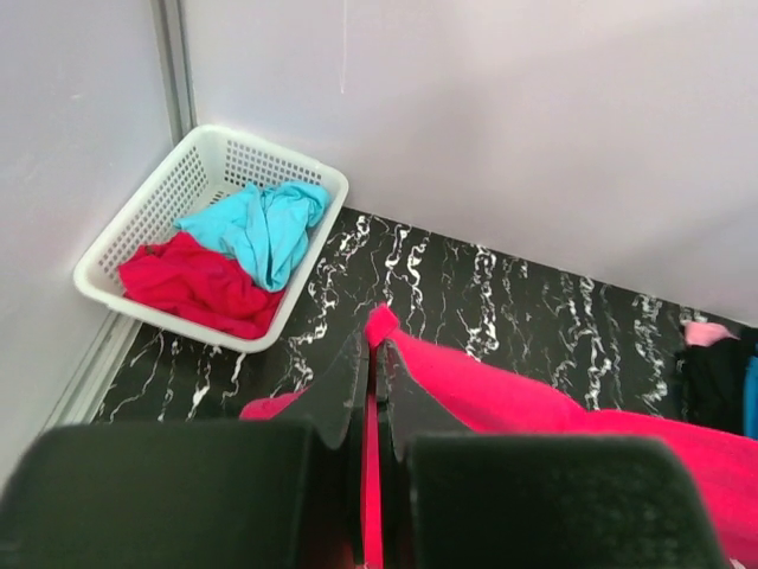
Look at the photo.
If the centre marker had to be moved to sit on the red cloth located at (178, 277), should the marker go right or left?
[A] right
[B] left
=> B
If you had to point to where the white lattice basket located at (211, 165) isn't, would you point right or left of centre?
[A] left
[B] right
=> B
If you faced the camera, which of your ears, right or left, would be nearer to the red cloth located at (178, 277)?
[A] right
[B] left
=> A
